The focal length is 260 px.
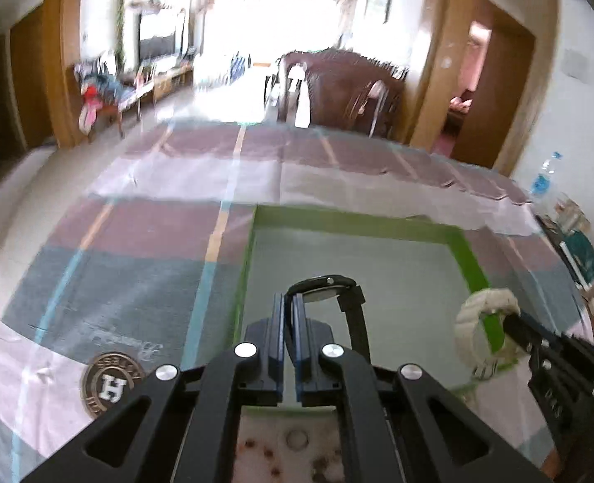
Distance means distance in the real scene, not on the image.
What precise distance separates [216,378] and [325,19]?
5.948m

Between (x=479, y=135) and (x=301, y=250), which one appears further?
(x=479, y=135)

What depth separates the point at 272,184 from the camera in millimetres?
427

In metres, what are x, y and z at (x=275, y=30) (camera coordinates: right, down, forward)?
(-0.393, -4.331, 3.893)

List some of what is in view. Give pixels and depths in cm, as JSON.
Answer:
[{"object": "green box", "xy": [471, 263], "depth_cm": 27.1}]

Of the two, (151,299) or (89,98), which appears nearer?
(151,299)

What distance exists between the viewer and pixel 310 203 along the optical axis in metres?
0.406

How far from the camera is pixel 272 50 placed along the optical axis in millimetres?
4220

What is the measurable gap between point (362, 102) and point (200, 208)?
2.618 ft

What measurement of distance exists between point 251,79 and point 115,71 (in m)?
2.701

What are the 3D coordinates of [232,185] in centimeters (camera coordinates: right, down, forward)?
(-10.8, -9.4, 41.0)

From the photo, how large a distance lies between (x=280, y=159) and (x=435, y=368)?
44.6 cm

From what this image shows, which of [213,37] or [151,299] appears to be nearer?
[151,299]

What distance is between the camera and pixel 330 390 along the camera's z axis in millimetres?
65

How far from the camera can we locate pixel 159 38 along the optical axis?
9.083ft

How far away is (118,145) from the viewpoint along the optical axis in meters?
1.996

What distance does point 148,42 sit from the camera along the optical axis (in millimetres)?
2572

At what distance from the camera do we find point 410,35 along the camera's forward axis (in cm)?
183.5
